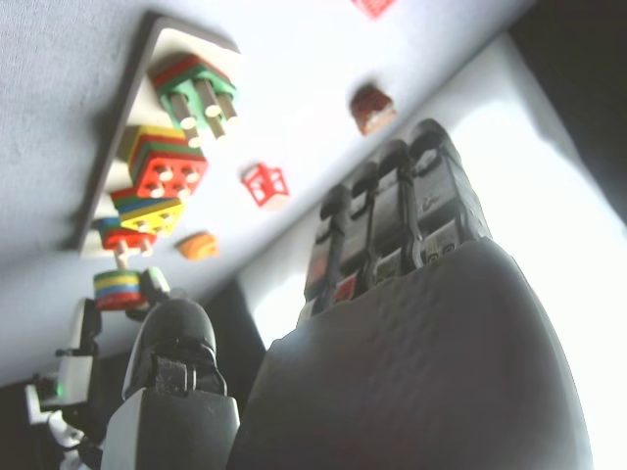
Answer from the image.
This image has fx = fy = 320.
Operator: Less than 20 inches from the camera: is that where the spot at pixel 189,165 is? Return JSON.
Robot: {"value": true}
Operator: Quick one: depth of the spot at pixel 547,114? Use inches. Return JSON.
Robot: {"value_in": 16.6}
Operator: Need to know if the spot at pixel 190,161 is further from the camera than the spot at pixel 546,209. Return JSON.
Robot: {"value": false}
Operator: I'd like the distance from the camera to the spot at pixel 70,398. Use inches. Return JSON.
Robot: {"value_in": 11.4}
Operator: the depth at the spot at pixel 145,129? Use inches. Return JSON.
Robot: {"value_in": 8.1}
